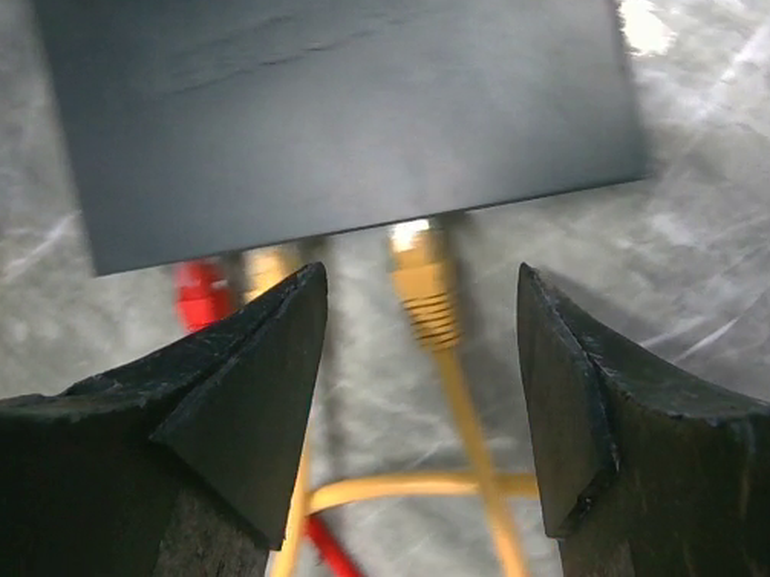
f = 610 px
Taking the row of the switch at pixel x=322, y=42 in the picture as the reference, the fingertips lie below it.
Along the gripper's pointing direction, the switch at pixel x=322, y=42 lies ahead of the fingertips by 38 millimeters.
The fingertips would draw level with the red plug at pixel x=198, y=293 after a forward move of 11 millimeters.
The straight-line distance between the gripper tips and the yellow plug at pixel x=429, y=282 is 3 millimeters.
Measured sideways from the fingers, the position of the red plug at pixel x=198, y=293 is 66 millimeters to the left.
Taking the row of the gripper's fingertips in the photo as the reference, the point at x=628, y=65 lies above it.
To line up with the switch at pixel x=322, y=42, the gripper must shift left.
